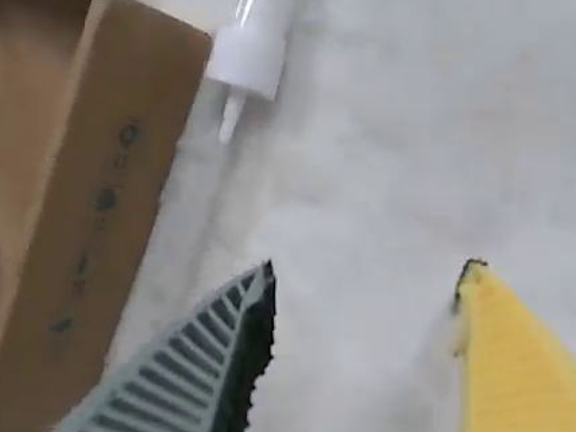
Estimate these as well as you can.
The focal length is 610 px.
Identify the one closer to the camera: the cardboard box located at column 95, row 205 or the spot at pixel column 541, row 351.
the spot at pixel column 541, row 351
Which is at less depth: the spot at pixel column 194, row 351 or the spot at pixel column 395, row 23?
the spot at pixel column 194, row 351
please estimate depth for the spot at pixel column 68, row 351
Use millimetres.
about 221 millimetres
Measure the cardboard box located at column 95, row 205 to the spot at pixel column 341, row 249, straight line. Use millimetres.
about 83 millimetres
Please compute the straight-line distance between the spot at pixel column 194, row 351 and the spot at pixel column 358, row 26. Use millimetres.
about 138 millimetres
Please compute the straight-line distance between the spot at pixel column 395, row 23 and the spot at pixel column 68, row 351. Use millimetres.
about 160 millimetres
